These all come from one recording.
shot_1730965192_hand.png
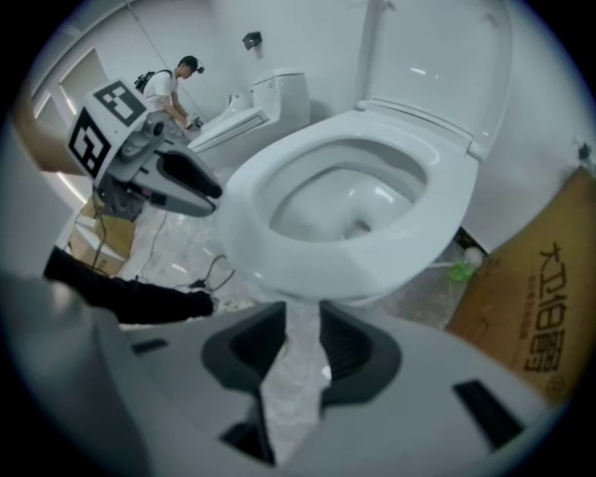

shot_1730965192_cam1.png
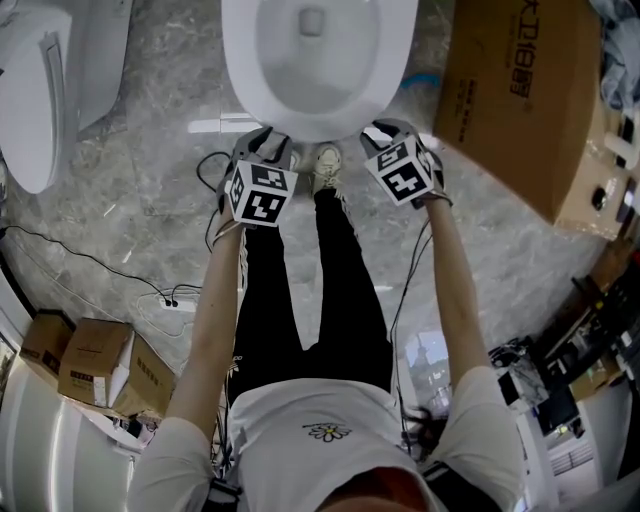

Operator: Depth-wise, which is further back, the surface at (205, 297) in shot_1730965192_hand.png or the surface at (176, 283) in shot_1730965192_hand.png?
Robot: The surface at (176, 283) in shot_1730965192_hand.png
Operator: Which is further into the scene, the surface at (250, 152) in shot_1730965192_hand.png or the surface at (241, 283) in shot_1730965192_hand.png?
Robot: The surface at (250, 152) in shot_1730965192_hand.png
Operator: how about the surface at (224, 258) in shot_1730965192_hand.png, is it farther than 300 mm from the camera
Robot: Yes
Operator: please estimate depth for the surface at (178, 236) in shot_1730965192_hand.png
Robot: Around 786 mm
